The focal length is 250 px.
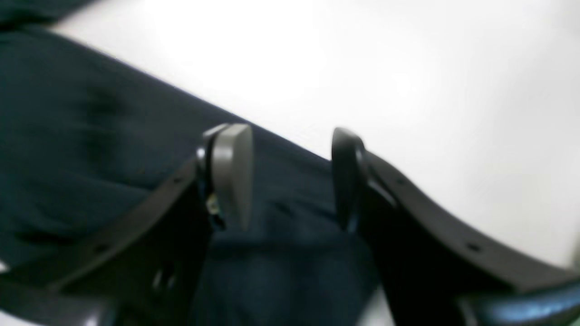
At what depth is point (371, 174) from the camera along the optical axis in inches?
3.28

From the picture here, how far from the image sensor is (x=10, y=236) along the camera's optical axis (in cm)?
16.3

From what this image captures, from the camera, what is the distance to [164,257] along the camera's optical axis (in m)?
0.067

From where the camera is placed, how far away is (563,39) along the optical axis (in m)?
0.194

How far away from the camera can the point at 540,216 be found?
7.93 inches

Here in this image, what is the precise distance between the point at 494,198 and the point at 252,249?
0.193 meters

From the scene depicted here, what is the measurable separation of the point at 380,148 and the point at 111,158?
188 mm

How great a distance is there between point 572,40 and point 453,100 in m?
0.117

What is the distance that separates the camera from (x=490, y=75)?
0.621ft

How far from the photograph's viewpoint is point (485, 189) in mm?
194

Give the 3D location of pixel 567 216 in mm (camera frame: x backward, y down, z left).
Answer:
(-205, 45, -233)

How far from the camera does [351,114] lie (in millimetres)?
179

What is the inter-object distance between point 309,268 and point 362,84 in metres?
0.139

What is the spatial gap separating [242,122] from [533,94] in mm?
228

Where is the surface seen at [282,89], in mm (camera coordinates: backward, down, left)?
(-173, -51, 5)

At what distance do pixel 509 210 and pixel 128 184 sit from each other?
28.8 cm

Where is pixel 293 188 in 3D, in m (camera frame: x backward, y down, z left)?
(-0.170, 0.017, -0.002)

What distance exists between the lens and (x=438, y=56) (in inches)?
7.25
